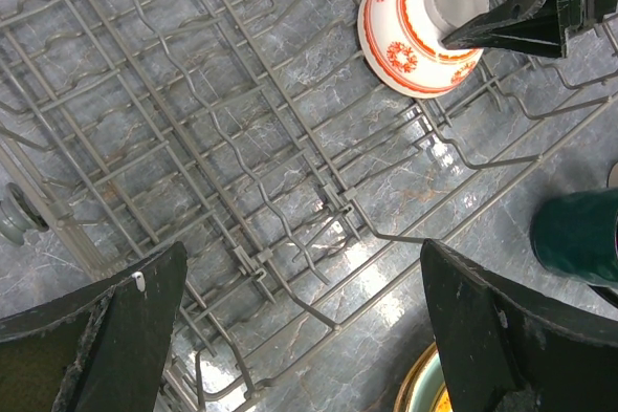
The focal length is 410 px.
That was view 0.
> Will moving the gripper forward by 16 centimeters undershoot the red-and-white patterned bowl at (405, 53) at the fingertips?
Yes.
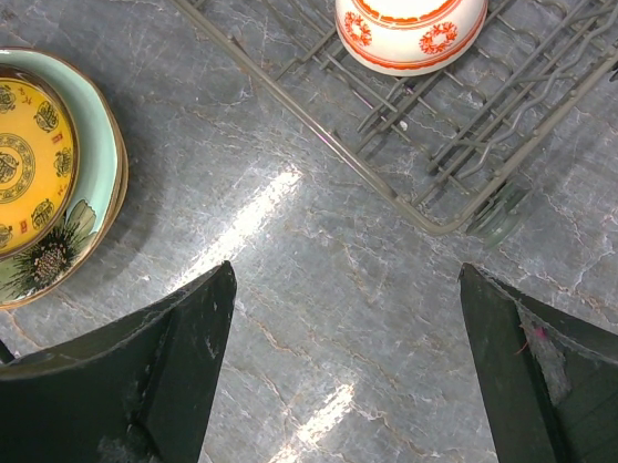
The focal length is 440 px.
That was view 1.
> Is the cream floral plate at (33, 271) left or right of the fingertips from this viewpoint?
Left.
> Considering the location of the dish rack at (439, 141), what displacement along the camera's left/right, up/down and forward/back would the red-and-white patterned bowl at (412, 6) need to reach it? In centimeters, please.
Right: 2.7 centimeters; down: 7.8 centimeters; forward: 5.0 centimeters.
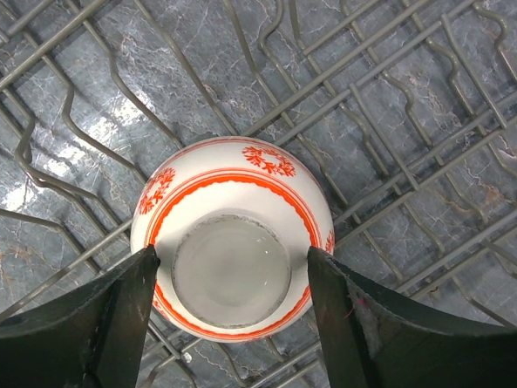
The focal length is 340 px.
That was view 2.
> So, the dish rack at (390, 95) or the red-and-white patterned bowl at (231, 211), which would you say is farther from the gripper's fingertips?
The dish rack.
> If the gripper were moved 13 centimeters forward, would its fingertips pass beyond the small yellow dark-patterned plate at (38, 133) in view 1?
No.
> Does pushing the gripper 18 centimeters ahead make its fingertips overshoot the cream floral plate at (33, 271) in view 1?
Yes.
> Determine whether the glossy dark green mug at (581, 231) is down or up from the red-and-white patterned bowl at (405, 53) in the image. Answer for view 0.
Down.
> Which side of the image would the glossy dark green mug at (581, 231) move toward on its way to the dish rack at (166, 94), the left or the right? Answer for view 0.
Left.
